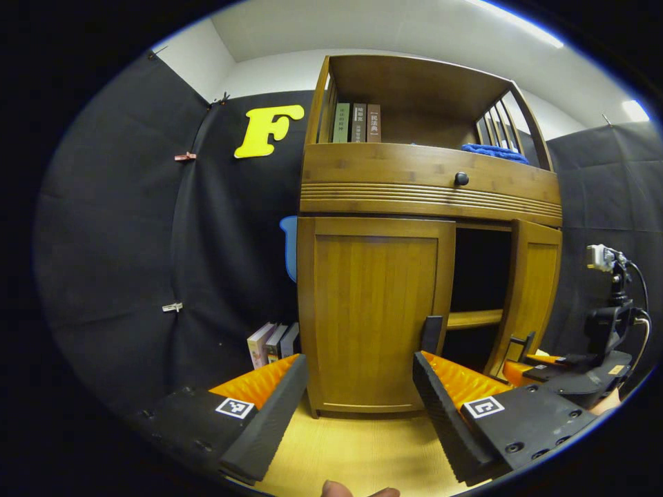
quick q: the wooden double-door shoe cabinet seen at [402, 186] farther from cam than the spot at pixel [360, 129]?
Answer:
no
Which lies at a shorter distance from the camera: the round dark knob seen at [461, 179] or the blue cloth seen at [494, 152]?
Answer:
The round dark knob, I think.
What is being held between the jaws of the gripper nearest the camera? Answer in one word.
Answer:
Nothing
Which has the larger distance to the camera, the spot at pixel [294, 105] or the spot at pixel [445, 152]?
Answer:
That's the spot at pixel [294, 105].
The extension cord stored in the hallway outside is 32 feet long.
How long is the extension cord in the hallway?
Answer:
32 feet
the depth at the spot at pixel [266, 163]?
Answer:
That's 83.2 cm.
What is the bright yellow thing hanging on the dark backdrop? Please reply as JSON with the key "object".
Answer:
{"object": "letter F"}
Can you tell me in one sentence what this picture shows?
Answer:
A fisheye view shows a wooden cabinet with one door open, standing in front of black fabric, with some books on its top shelf and a robotic gripper in the foreground.
